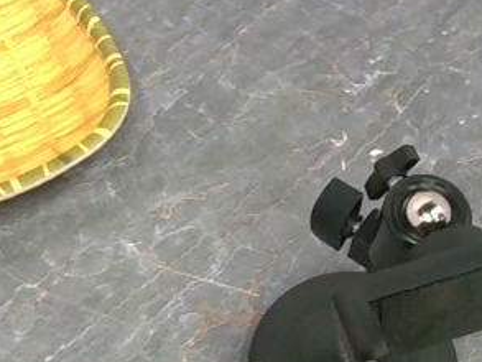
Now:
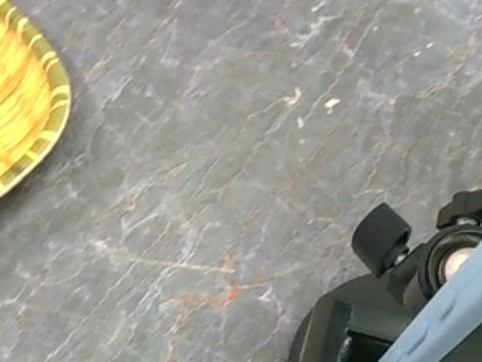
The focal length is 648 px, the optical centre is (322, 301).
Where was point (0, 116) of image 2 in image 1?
[53, 104]
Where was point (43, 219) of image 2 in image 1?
[78, 211]
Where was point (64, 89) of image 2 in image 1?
[125, 91]
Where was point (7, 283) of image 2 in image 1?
[31, 268]
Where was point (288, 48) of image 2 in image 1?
[342, 93]
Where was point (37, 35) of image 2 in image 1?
[105, 35]
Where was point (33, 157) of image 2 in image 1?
[84, 149]
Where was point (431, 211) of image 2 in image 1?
hidden
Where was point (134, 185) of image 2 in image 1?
[173, 194]
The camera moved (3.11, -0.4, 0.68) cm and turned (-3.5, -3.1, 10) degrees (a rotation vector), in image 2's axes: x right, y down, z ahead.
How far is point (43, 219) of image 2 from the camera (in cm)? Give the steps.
In image 1: (78, 211)
Lens distortion: small
Without the rotation = (78, 211) rotated by (3.5, 3.1, -10) degrees = (100, 213)
Parallax in x = 100 - 43 = 57 px
Pixels from centre = 100 - 322 = -222 px
Depth = (focal length * move right - pixels from centre * move ahead) / parallax = (648 * 3.11 - (-222) * 0.68) / 57 = (2015.28 - (-150.96)) / 57 = 2166.24 / 57 = 38.0 cm
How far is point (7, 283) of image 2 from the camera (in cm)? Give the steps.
In image 1: (31, 268)
Lens distortion: small
Without the rotation = (31, 268) rotated by (3.5, 3.1, -10) degrees = (67, 277)
Parallax in x = 67 - 7 = 60 px
Pixels from centre = 67 - 322 = -255 px
Depth = (focal length * move right - pixels from centre * move ahead) / parallax = (648 * 3.11 - (-255) * 0.68) / 60 = (2015.28 - (-173.4)) / 60 = 2188.68 / 60 = 36.5 cm
